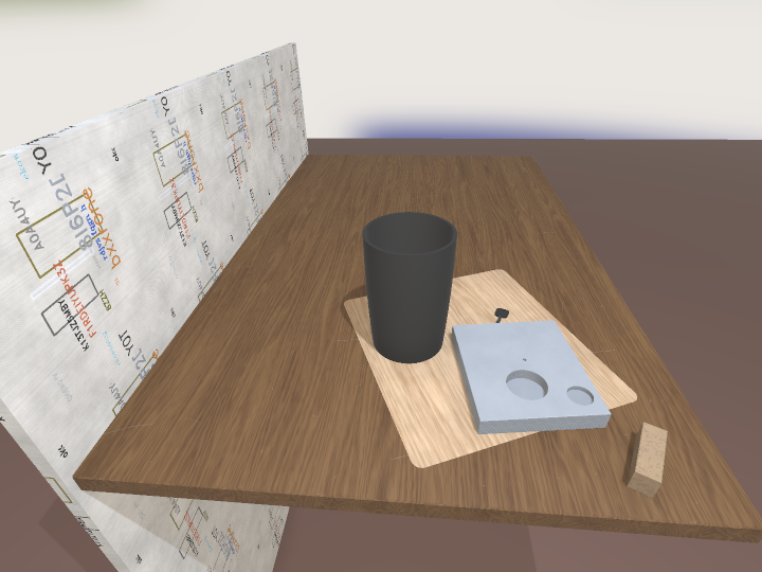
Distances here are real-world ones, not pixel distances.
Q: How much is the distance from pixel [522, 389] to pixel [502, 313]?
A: 17.4 centimeters
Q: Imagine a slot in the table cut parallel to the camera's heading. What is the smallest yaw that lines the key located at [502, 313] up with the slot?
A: 29 deg
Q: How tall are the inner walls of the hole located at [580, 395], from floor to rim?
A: 0.7 centimeters
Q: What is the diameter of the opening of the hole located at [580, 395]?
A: 3.2 centimeters
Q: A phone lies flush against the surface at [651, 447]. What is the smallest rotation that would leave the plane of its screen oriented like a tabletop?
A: 0 deg
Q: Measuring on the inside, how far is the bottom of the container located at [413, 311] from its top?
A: 18.4 centimeters
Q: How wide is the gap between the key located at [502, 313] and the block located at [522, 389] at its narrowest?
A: 2.4 centimeters
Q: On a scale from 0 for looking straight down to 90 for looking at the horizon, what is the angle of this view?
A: 56 deg
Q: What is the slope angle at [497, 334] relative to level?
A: 0 deg
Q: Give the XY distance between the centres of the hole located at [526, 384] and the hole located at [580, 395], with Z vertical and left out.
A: 6.5 centimeters
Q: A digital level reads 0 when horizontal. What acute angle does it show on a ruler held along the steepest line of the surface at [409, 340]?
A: 86 deg
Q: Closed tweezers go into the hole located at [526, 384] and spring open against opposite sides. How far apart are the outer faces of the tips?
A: 5.3 centimeters
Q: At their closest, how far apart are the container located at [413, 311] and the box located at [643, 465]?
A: 26.7 centimeters
